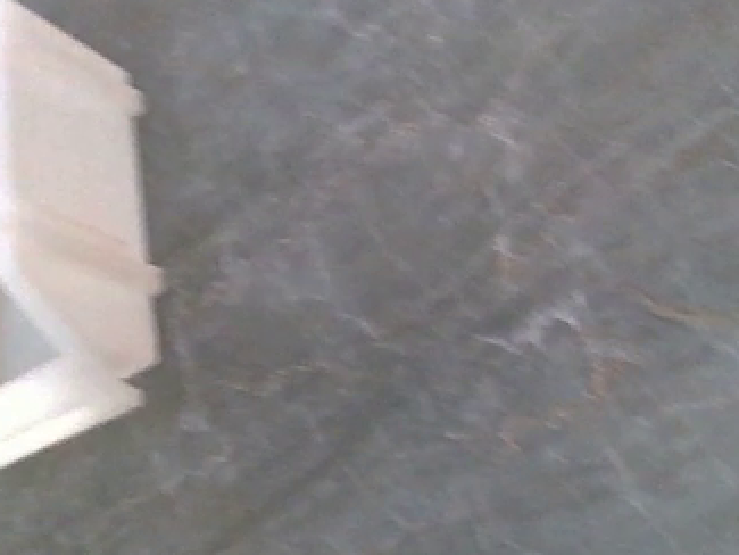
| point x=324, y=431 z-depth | 29.7 centimeters. |
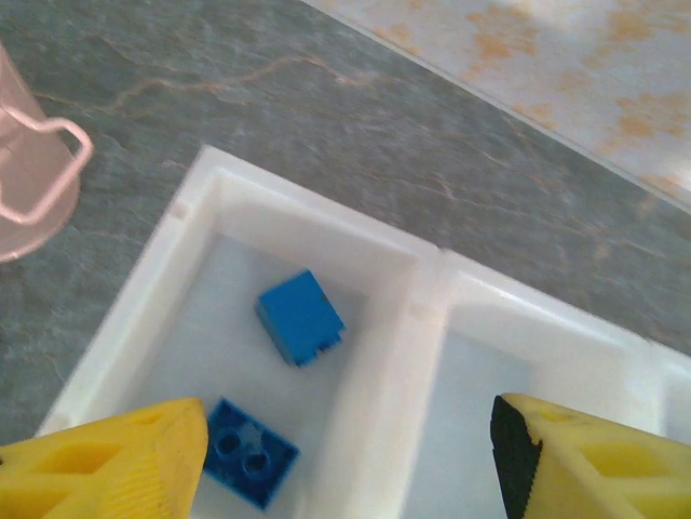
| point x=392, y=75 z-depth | 33.8 centimeters. |
